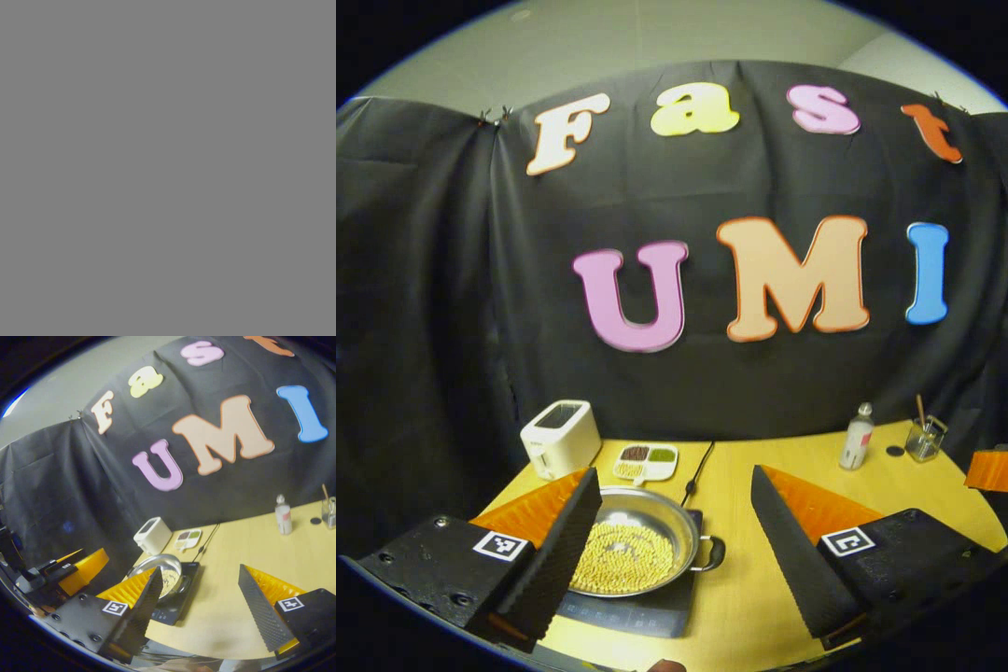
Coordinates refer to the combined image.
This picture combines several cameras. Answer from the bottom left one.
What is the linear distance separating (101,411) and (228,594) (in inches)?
34.66

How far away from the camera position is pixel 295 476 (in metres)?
0.365

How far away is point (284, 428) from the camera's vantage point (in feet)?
1.020

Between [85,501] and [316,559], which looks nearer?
[316,559]

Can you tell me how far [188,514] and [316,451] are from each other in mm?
586

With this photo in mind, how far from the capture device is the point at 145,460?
23.21 inches

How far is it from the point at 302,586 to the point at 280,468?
41.6cm

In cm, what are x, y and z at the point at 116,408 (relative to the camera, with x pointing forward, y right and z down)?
(50.9, -25.6, -46.7)

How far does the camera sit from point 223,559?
321 millimetres

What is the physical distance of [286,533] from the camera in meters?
0.266

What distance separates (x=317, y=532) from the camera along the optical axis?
0.207 m

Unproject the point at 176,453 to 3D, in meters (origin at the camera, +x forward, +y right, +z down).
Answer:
(0.531, 0.026, -0.211)

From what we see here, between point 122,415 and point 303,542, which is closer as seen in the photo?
point 303,542

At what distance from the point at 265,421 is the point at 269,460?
0.154m

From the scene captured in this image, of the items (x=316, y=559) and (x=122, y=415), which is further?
(x=122, y=415)

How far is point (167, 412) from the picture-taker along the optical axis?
462 millimetres

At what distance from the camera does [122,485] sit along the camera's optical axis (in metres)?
0.707
